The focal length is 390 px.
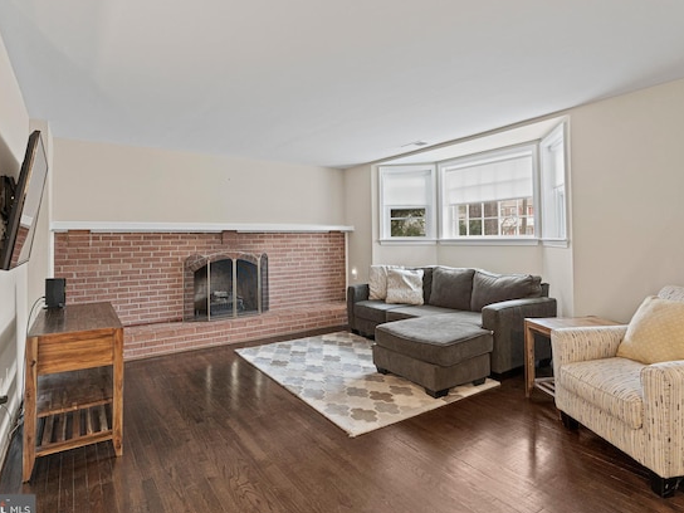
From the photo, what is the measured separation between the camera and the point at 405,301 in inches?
182

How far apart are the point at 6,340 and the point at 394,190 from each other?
4525 millimetres

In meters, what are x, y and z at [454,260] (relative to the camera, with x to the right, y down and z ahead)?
(1.49, 0.06, 5.17)

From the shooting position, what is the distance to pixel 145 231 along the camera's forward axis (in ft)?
15.2

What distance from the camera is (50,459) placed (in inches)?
90.1

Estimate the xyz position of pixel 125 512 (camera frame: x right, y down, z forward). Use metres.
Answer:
(-0.98, 1.16, 1.81)

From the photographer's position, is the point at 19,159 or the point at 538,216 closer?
the point at 19,159

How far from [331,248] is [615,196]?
3750mm

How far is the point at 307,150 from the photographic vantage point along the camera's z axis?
4856 mm

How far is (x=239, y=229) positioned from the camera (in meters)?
5.06

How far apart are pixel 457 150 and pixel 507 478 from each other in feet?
12.1

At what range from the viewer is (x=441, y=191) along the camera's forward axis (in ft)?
17.5

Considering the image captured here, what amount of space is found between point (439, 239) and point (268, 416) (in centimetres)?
345

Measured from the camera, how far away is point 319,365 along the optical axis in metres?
3.77

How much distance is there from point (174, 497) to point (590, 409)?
2250 mm

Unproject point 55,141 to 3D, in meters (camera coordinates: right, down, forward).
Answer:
(-3.01, -1.22, 4.22)

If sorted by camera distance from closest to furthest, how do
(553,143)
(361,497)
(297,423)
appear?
(361,497), (297,423), (553,143)

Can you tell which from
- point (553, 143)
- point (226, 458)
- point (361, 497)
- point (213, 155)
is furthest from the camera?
point (213, 155)

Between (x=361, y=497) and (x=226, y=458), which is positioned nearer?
(x=361, y=497)

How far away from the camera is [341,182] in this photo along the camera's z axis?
6.16m

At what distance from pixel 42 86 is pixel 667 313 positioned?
14.3 ft

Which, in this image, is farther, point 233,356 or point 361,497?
point 233,356

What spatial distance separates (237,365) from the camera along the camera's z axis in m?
3.90
